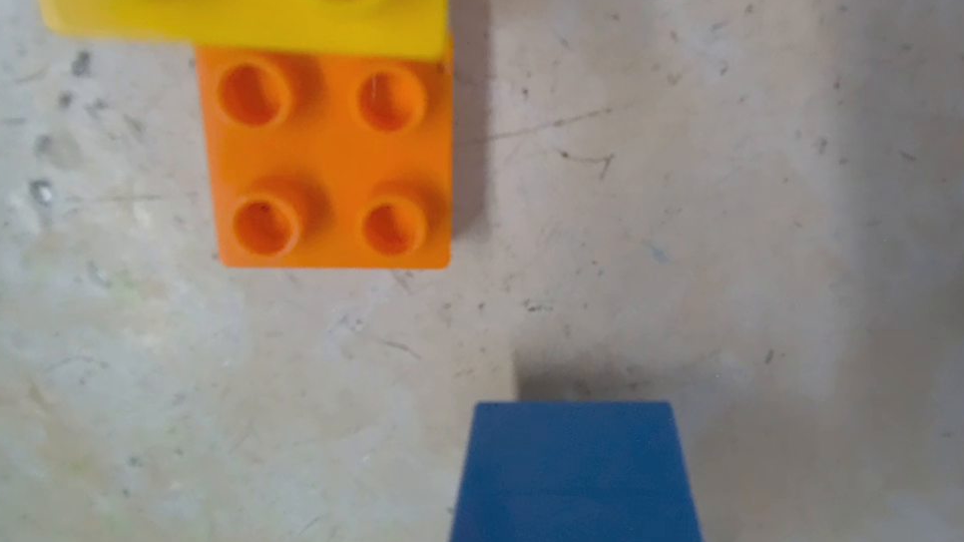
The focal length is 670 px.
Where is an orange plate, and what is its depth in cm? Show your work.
Pixel: (331, 133)
Edges: (209, 157), (451, 160)
Size in pixels = √((451 - 209)² + (160 - 157)²) = 242 px
True size ≈ 3.0 cm
Depth = focal length · true size / size in pixels = 670 · 3.0 / 242 = 8.3 cm
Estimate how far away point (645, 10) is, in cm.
9.7
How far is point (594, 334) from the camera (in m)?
0.116
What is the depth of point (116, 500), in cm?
11.5
